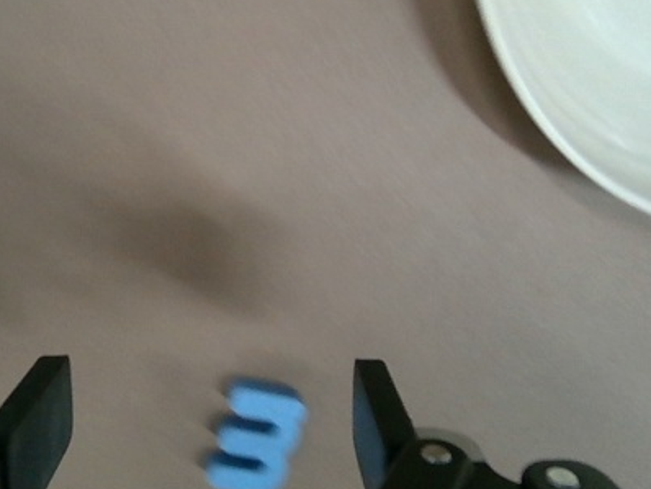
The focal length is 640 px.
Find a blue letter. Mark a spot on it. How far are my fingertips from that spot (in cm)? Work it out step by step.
Where the fingertips would meet: at (210, 406), depth ≈ 16.4 cm
Blue letter: at (257, 437), depth ≈ 20.5 cm
Forward = object depth − fingertip depth = 20.5 − 16.4 = 4.1 cm
Right of the fingertips ≈ 1.3 cm
Down from the fingertips ≈ 2.5 cm
Distance = √(forward² + right² + down²) = √(4.1² + 1.3² + 2.5²) = 5.0 cm
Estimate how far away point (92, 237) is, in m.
0.189
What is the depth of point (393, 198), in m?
0.199
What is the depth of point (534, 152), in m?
0.201
